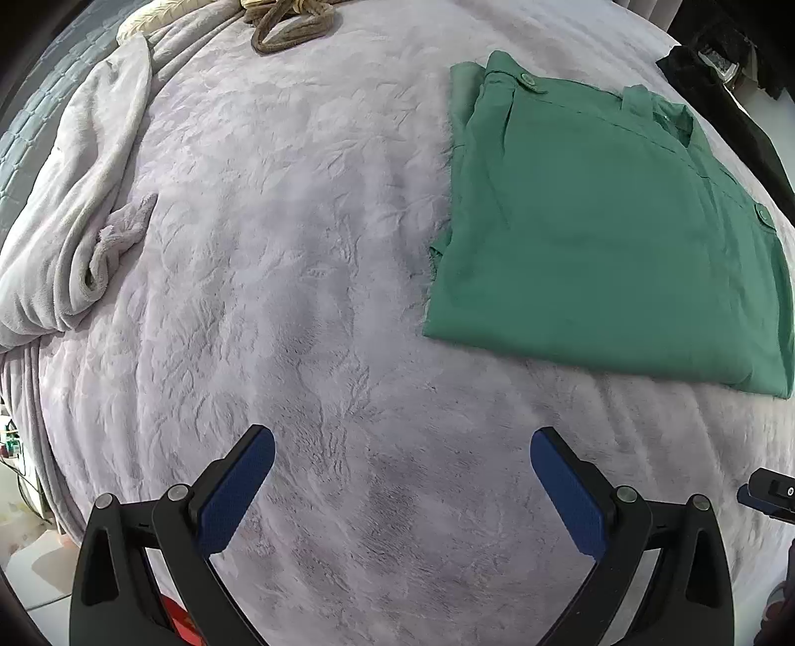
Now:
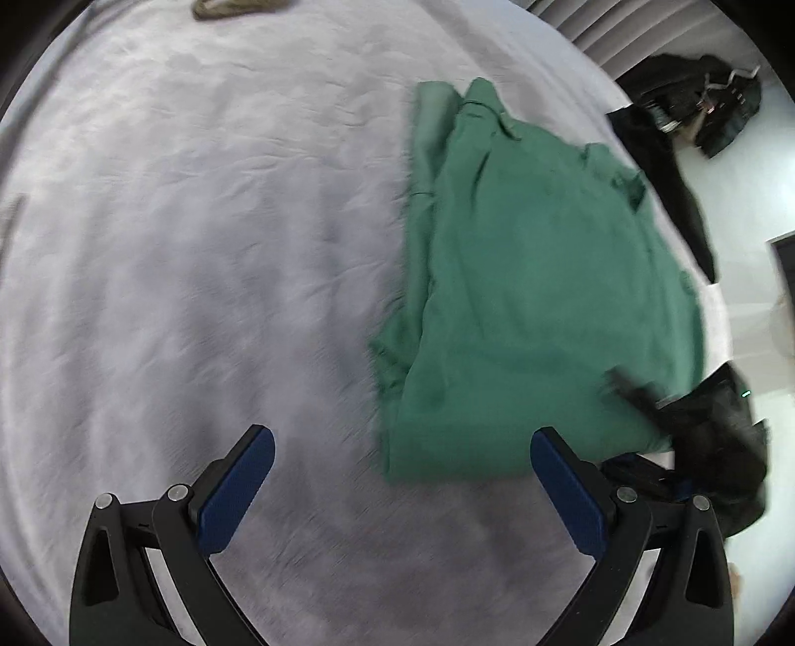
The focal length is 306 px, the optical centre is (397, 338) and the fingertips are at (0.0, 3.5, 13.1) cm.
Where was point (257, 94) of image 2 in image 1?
[330, 102]
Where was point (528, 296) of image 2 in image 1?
[562, 211]
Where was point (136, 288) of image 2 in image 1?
[260, 232]
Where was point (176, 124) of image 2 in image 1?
[273, 132]
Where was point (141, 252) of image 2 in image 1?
[262, 211]
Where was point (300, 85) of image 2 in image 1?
[360, 89]
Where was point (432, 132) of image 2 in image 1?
[463, 102]
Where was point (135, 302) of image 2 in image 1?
[260, 240]
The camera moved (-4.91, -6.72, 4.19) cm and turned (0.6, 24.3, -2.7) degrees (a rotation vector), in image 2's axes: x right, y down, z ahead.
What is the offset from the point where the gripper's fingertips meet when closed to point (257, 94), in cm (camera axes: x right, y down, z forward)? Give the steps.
Same point in image 1: (330, 102)
Lens distortion: too large to triangulate
Depth ≈ 15.7 cm
Right of the camera ≈ -10.6 cm
Down from the camera ≈ -18.4 cm
Offset = (right, down, depth) - fingertips = (-10.6, -18.4, 15.7) - (0.0, 3.5, 13.1) = (-10.6, -21.9, 2.6) cm
Would the fingertips close on that exact spot? no
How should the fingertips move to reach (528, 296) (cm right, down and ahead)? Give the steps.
Same point in image 1: (562, 211)
Lens distortion: too large to triangulate
Depth ≈ 18.3 cm
Right of the camera ≈ 8.4 cm
Down from the camera ≈ -2.7 cm
Offset = (right, down, depth) - fingertips = (8.4, -2.7, 18.3) - (0.0, 3.5, 13.1) = (8.4, -6.2, 5.2) cm
Would the fingertips close on that exact spot? no
